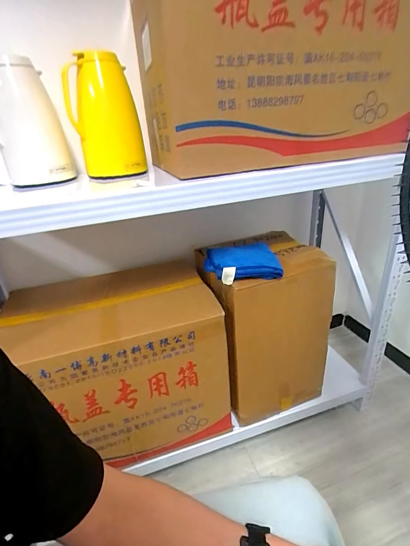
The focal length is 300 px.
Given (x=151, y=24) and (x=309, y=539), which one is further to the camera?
(x=151, y=24)

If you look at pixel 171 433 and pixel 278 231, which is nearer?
pixel 171 433

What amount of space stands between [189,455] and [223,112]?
94.4cm

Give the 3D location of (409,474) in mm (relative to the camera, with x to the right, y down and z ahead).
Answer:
(649, 640, 952)

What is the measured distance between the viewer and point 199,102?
0.61 metres

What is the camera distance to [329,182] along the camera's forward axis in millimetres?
671

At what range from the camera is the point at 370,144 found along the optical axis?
2.288ft

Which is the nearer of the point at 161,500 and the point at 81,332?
the point at 161,500

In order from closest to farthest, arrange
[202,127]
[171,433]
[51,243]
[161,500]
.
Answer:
[161,500] < [202,127] < [171,433] < [51,243]

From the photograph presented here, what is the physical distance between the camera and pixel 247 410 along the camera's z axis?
91.9cm

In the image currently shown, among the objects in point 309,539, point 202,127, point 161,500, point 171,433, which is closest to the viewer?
point 161,500

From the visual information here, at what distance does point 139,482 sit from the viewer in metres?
0.34

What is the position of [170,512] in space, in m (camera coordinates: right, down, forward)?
(-0.038, 0.260, 0.326)

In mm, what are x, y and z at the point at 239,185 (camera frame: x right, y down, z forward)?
(71, -181, 619)

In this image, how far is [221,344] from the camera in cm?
80.0

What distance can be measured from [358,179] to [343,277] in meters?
0.76

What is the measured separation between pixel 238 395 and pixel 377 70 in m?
0.87

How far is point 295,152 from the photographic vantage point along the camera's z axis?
66.4 cm

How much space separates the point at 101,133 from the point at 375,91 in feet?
2.10

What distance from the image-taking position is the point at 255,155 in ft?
2.09

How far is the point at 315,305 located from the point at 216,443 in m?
0.54

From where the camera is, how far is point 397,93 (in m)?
0.65

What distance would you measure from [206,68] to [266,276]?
1.491 ft
